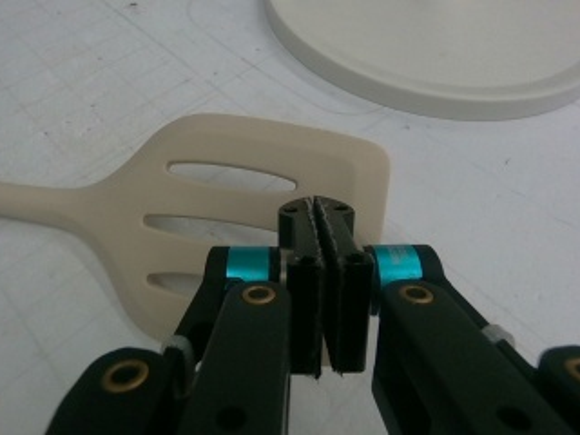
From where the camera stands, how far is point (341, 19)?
21.7cm

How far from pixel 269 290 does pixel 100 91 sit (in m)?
0.172

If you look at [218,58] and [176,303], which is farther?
[218,58]

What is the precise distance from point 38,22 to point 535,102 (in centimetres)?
27.4

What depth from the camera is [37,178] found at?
164 millimetres

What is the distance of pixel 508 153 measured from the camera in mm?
185

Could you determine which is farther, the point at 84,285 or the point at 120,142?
the point at 120,142

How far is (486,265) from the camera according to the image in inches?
6.05

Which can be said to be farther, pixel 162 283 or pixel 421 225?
pixel 421 225

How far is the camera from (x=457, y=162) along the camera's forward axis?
181 mm

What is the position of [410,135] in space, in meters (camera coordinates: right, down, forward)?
(0.056, -0.039, 0.188)

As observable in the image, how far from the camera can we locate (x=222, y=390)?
0.050m

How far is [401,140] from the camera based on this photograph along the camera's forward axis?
0.610ft

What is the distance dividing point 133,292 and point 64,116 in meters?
0.104

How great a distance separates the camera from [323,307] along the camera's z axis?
0.080m

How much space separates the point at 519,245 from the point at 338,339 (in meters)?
0.113

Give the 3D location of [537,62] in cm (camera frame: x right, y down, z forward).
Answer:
(12.5, -7.8, 20.3)
